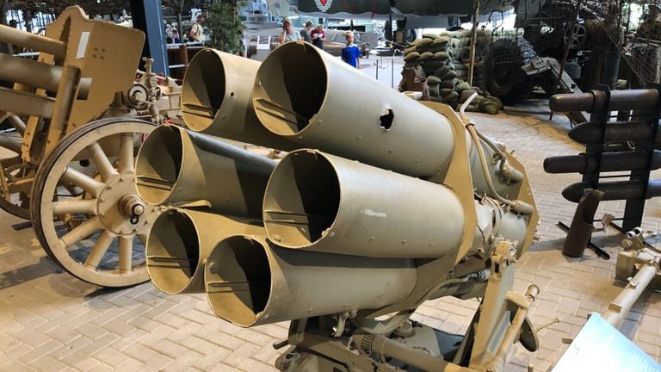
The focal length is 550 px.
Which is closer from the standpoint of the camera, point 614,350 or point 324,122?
point 324,122

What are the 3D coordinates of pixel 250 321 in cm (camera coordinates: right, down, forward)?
(-24, 41, 168)

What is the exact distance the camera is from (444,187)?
2141mm

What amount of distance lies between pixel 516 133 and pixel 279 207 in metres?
8.91

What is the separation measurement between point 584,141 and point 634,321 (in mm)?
1657

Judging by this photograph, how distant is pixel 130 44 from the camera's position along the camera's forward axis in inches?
169

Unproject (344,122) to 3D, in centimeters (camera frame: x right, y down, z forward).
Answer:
(4, -19, 164)

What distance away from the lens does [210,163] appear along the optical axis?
1.87 meters

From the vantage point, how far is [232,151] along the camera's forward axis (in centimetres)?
200

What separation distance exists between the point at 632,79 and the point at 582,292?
752 centimetres

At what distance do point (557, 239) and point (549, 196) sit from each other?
1327 mm

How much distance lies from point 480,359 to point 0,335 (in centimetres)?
317

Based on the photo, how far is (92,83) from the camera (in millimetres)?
4254

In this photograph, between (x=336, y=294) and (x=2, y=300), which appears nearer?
(x=336, y=294)

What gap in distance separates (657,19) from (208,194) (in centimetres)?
868

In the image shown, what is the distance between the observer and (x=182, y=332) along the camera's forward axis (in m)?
3.71

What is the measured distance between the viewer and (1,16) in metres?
10.3

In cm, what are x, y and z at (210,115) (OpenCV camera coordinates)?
(-40, -23, 184)

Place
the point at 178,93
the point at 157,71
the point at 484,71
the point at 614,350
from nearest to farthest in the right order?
1. the point at 614,350
2. the point at 178,93
3. the point at 157,71
4. the point at 484,71

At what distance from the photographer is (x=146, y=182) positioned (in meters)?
1.94

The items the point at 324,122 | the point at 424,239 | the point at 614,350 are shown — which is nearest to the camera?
the point at 324,122

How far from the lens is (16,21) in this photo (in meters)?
11.9
